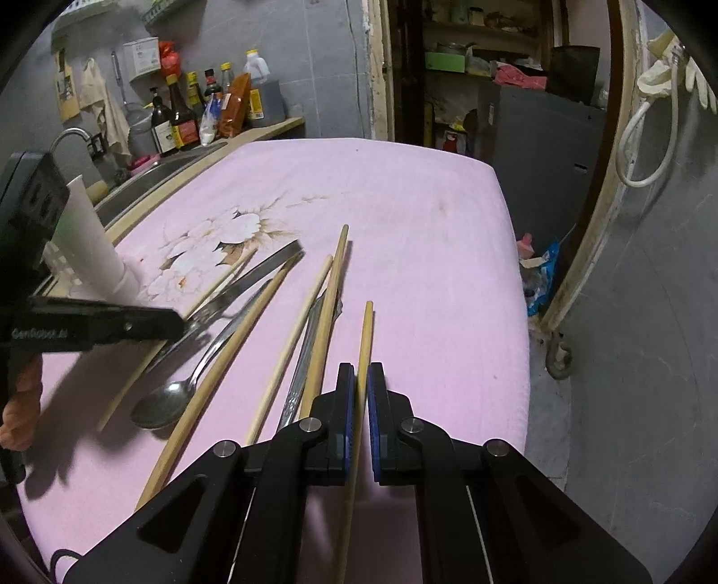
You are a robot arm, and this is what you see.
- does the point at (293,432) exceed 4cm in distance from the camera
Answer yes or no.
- Yes.
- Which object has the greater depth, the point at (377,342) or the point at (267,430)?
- The point at (377,342) is more distant.
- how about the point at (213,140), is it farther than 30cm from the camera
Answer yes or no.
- Yes.
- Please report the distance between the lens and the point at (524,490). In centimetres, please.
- I'd estimate 5.0cm.
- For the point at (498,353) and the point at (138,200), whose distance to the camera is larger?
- The point at (138,200) is deeper.
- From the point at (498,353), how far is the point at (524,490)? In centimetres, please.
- I'd say 9.5cm.
